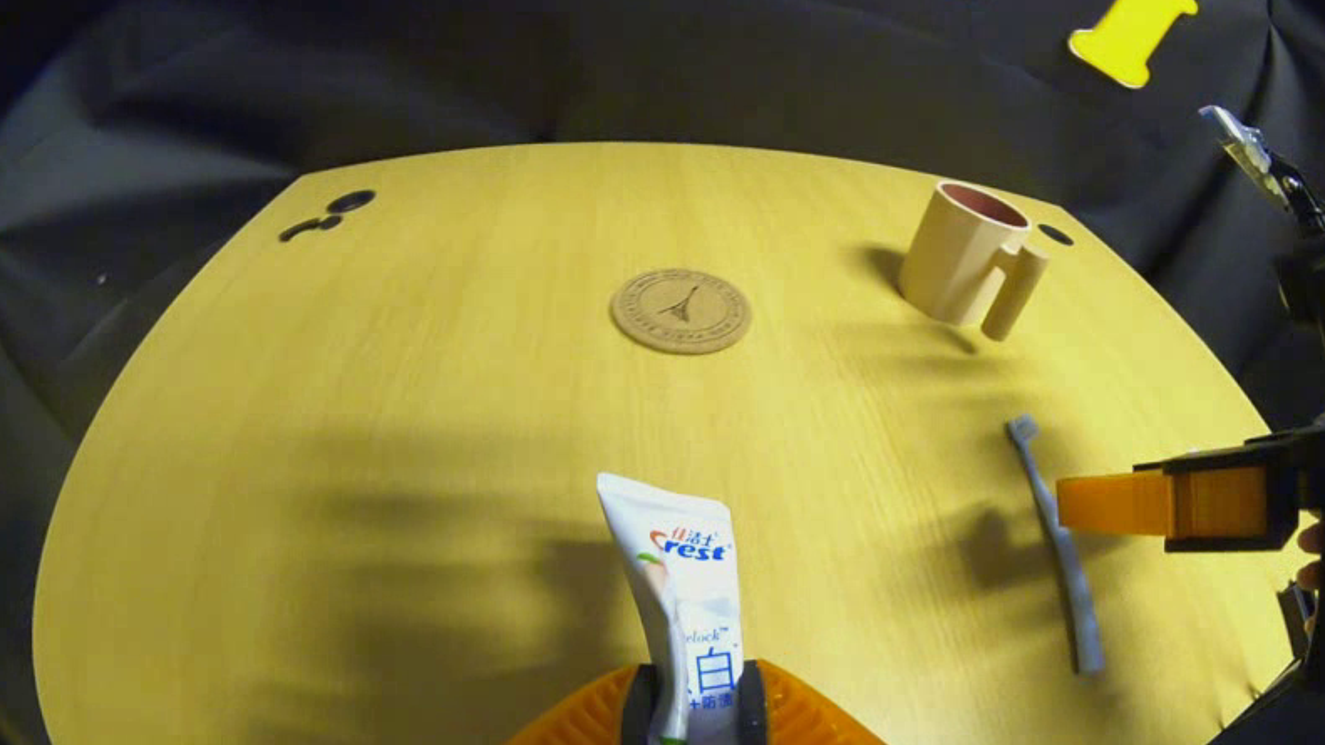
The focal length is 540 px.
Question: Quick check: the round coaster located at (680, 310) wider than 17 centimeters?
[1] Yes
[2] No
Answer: [2] No

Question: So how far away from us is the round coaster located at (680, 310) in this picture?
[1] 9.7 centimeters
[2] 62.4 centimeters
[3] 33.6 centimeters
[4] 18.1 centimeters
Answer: [3] 33.6 centimeters

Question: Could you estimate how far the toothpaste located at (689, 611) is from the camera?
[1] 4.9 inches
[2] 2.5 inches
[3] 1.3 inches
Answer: [1] 4.9 inches

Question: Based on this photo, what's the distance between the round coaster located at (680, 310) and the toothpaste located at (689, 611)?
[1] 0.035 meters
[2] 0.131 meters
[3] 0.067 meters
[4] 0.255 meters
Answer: [4] 0.255 meters

